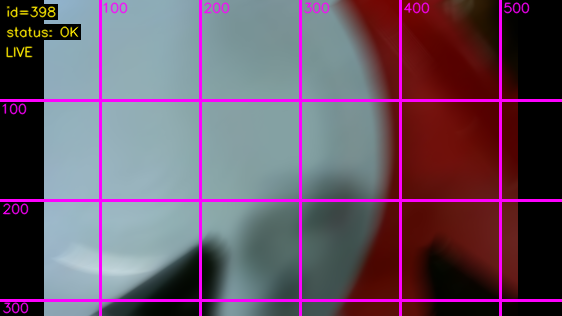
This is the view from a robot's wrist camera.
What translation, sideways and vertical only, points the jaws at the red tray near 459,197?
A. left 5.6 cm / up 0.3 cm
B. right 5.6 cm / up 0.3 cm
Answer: B.
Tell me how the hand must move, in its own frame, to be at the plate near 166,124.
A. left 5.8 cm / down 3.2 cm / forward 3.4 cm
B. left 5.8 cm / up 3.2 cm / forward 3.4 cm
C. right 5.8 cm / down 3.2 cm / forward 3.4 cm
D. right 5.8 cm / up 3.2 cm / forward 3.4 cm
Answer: B.
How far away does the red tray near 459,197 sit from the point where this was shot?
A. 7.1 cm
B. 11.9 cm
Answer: B.
